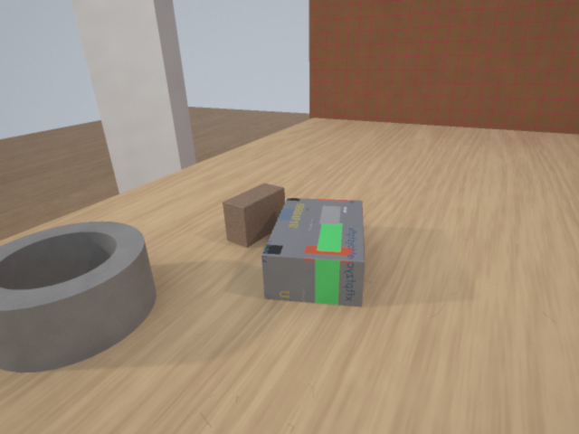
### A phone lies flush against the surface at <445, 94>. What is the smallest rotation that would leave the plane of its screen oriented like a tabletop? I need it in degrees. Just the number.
90

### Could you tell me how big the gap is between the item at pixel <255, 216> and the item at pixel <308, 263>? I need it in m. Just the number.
0.015

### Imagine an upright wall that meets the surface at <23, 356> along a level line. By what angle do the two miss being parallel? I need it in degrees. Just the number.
0

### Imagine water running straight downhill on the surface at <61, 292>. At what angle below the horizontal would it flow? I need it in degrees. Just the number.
0

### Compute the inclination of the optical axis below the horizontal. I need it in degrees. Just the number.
25

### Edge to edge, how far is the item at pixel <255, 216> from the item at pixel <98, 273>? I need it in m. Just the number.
0.085

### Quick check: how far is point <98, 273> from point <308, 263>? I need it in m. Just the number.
0.140

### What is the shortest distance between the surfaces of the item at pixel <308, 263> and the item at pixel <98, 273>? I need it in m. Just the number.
0.085

